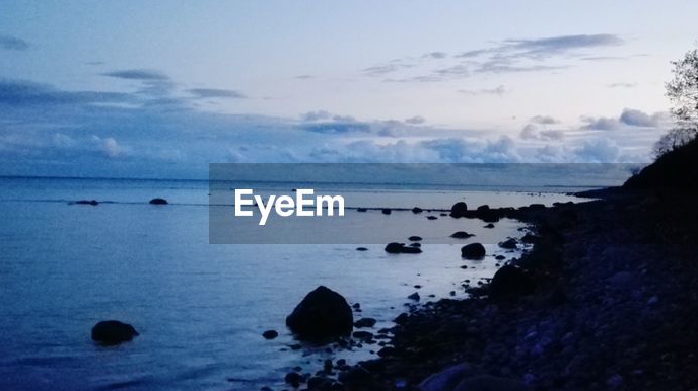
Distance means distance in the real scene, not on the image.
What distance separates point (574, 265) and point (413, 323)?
342 inches

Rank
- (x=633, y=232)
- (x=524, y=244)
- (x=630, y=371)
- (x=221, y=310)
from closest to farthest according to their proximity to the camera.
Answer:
(x=630, y=371)
(x=221, y=310)
(x=633, y=232)
(x=524, y=244)

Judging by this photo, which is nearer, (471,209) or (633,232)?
(633,232)

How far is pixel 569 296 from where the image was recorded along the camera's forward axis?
18.0 meters

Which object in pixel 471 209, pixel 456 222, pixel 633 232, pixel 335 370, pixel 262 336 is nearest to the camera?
pixel 335 370

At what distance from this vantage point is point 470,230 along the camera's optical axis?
49.6 metres

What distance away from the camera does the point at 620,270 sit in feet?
64.4

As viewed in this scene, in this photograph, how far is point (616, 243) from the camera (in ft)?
89.9

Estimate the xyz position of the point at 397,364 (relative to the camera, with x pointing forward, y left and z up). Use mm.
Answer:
(13517, -834, -2892)

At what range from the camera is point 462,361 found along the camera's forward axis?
1323cm

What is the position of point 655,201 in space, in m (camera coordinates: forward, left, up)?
(51.97, -20.60, -0.39)

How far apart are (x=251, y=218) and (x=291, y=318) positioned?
50298 mm

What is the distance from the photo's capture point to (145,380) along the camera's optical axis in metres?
13.4

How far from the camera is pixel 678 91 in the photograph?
6738 cm

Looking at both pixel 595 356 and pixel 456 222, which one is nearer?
pixel 595 356

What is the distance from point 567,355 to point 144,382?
683cm

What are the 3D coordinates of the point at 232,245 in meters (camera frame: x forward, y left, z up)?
(40.77, 5.84, -2.56)

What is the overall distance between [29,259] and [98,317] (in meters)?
14.3

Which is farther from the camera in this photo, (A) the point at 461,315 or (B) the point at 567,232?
(B) the point at 567,232

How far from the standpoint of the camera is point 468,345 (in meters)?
14.5

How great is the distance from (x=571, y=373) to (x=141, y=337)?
9812mm

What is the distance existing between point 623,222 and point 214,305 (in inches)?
947

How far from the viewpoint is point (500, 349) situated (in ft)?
44.1
